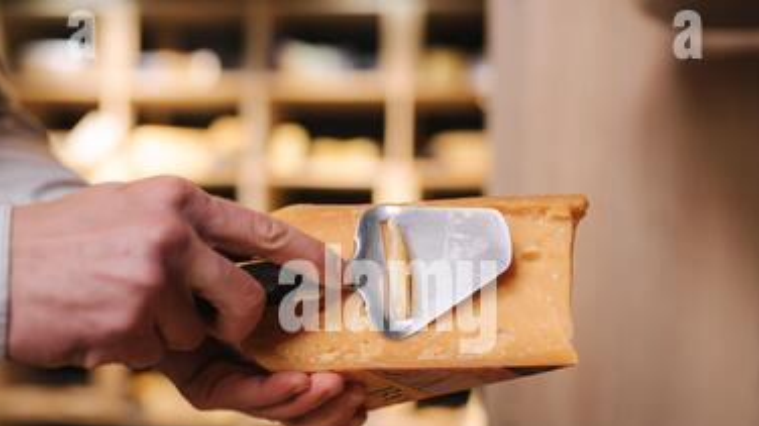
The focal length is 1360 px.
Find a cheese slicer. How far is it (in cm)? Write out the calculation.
Position in the image: (414, 263)
Edge pixels: (267, 293), (509, 243)
Span in the image = sqrt((509 - 267)^2 + (293 - 243)^2) = 247 px
True span: about 15.2 cm
Depth = focal length * true span / span in the image = 1360 * 15.2 / 247 = 83.7 cm
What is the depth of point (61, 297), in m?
0.752
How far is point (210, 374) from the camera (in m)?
0.933
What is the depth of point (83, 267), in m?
0.749
